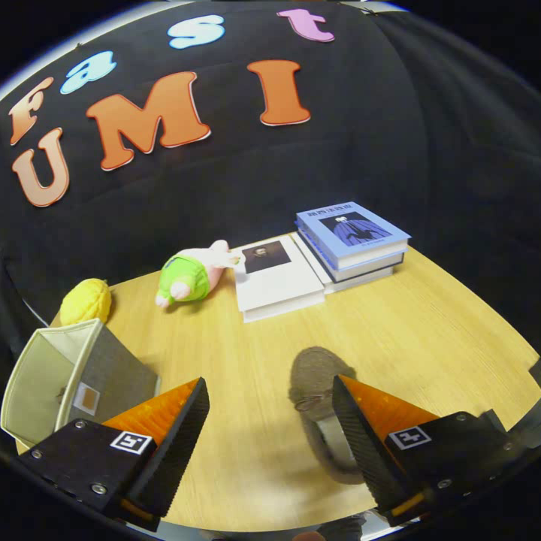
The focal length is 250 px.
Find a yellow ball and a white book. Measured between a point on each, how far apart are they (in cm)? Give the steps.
Yellow ball: at (86, 303), depth ≈ 49.1 cm
White book: at (277, 280), depth ≈ 48.6 cm
Offset across the image ≈ 47.5 cm
Depth offset = 49.1 - 48.6 = 0.5 cm
Straight-line distance = √(offset across the image² + depth offset²) = √(47.5² + 0.5²) = 47.5 cm
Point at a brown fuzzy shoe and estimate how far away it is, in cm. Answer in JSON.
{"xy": [317, 365], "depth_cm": 27.1}
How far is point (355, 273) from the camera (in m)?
0.445
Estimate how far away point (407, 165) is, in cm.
69.6
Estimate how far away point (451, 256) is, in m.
0.812
